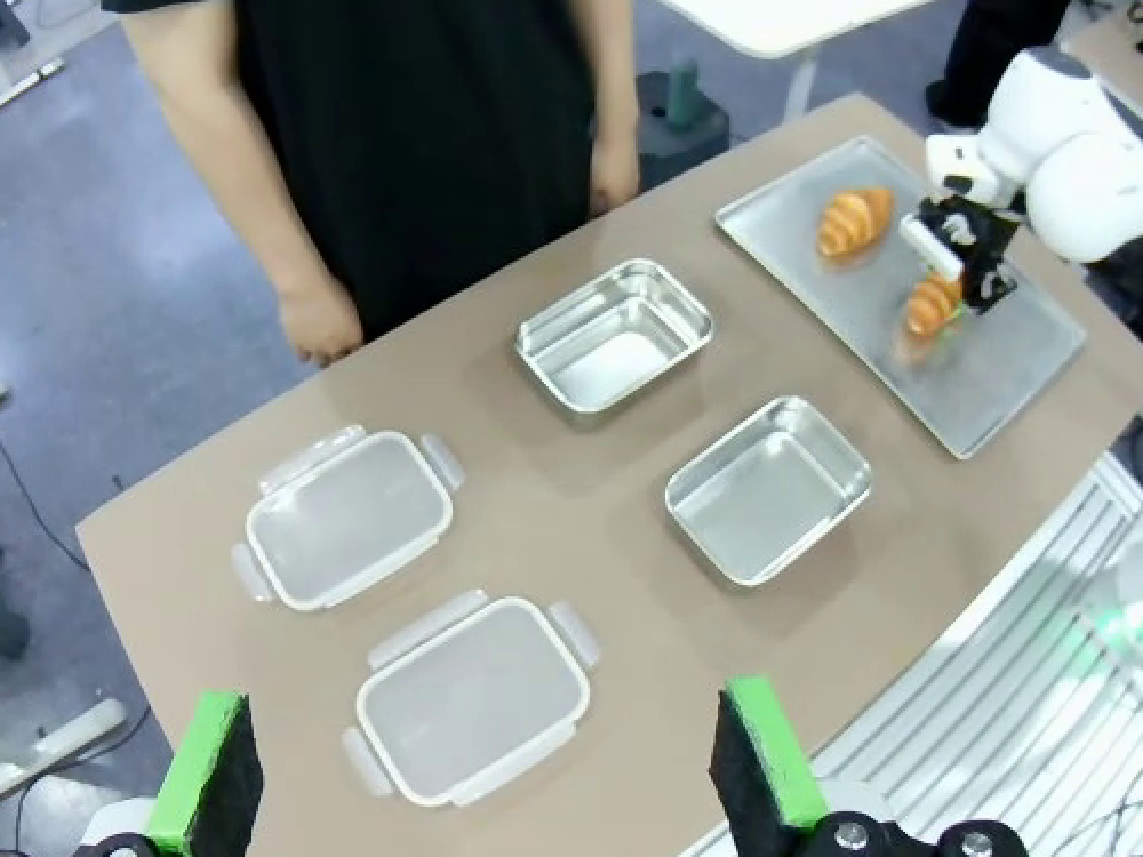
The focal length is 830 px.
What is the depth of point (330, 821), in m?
0.667
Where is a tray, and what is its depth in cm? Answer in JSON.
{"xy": [993, 362], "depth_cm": 83.1}
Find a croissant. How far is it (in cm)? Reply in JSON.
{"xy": [856, 218], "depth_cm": 87.7}
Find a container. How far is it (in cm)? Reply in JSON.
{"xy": [357, 508], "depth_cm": 79.1}
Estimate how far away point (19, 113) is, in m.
2.612
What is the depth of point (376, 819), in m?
0.667
